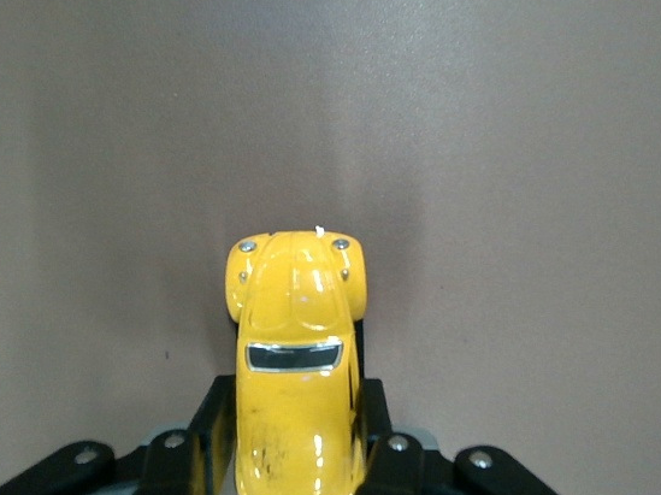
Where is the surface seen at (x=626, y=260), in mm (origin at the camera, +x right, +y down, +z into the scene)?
(110, 5, 171)

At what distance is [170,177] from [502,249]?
12.3cm

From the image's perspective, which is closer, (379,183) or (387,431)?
(387,431)

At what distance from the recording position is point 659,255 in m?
0.171

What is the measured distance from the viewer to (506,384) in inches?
6.84

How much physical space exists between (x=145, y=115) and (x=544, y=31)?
14.7cm

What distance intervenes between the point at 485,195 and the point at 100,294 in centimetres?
14.4

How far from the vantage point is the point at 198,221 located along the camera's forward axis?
0.168 meters

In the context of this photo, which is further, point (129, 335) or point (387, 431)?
point (129, 335)

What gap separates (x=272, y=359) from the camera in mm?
139

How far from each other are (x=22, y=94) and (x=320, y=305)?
0.430 ft

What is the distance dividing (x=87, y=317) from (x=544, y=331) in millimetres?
168

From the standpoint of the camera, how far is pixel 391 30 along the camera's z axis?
164 millimetres

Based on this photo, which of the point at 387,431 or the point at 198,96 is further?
the point at 198,96

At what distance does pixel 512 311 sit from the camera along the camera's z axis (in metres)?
0.172

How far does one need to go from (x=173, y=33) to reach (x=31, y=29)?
5.0cm

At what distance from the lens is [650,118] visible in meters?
0.168

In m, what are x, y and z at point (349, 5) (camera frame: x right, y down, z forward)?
(0.007, -0.087, 0.163)

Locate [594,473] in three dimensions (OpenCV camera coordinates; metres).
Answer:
(0.100, 0.086, 0.177)

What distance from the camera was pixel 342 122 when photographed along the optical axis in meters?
0.166

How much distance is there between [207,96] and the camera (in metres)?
0.165
